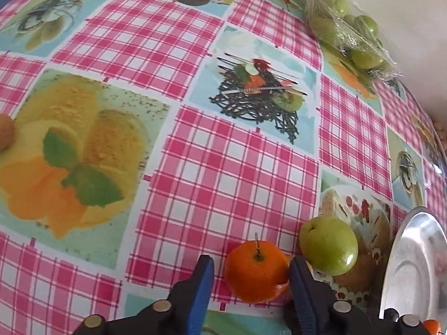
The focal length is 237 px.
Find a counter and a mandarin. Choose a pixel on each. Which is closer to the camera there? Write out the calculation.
Counter: pixel (206, 174), depth: about 15.5 cm
Mandarin: pixel (257, 271), depth: about 11.9 cm
Comparison: 11.9 < 15.5
Closer: mandarin
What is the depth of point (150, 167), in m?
0.139
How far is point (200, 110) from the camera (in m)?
0.164
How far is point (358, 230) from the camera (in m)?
0.210
